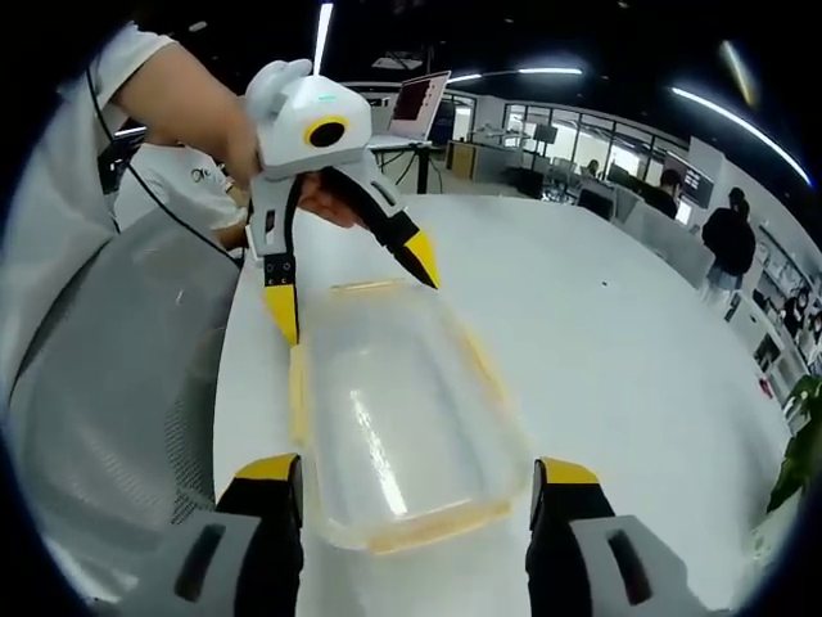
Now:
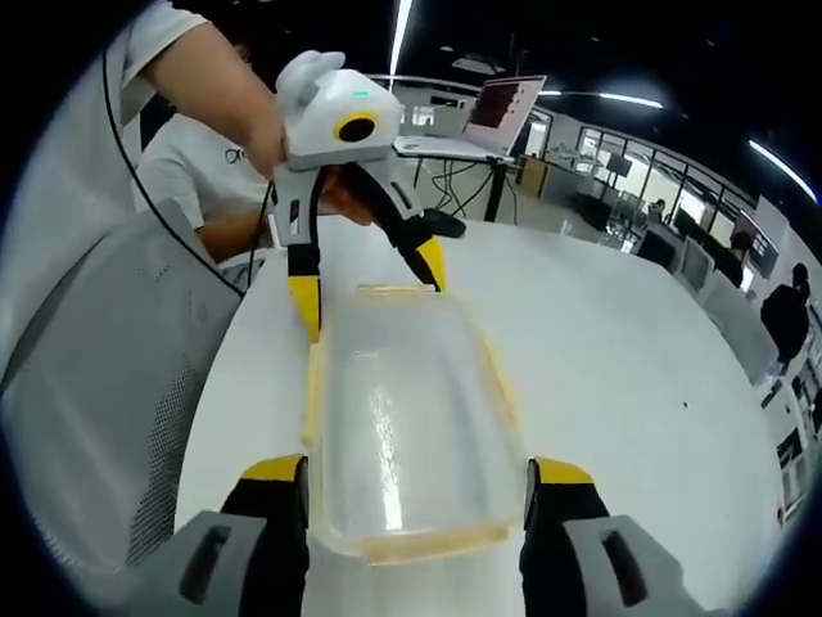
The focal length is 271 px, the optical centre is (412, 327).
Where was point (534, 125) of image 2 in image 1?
[458, 110]
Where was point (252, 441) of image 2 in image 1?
[276, 332]
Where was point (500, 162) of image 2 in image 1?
[420, 146]
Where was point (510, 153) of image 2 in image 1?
[428, 138]
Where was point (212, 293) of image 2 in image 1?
[221, 263]
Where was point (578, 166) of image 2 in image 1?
[506, 142]
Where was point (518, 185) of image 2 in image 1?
[448, 169]
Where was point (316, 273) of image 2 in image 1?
moved
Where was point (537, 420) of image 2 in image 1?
[470, 291]
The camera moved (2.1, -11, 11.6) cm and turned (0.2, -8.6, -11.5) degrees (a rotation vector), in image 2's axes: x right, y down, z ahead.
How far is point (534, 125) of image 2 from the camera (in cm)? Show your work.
In image 1: (458, 110)
Lens distortion: too large to triangulate
Depth ≈ 397.6 cm
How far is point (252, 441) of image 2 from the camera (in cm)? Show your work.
In image 1: (276, 332)
Lens distortion: too large to triangulate
Depth ≈ 17.4 cm
